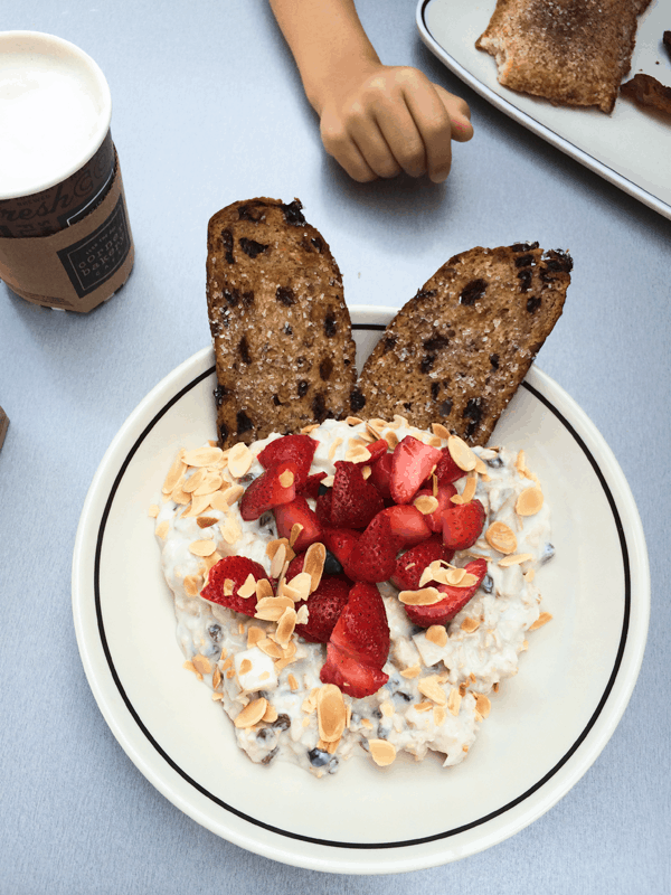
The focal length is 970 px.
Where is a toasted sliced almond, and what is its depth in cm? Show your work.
Position in the image: (330, 713)
Opposite edges: (329, 684), (331, 742)
Size in the image = √((331 − 329)² + (742 − 684)²) = 58 px
True size ≈ 2.4 cm
Distance from the camera = focal length × true size ÷ size in the image = 970 × 2.4 ÷ 58 = 40.1 cm
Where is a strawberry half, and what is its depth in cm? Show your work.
Position in the image: (359, 644)
Opposite edges: (350, 695), (368, 584)
Size in the image = √((368 − 350)² + (695 − 584)²) = 112 px
True size ≈ 4.7 cm
Distance from the camera = focal length × true size ÷ size in the image = 970 × 4.7 ÷ 112 = 40.7 cm
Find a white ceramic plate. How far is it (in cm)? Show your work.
Position in the image: (364, 791)
Opposite edges: (82, 648), (641, 657)
Size in the image = √((641 − 82)² + (657 − 648)²) = 559 px
True size ≈ 24.6 cm
Distance from the camera = focal length × true size ÷ size in the image = 970 × 24.6 ÷ 559 = 42.7 cm
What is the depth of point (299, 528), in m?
0.424
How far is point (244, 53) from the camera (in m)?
0.613
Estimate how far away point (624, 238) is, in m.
0.583
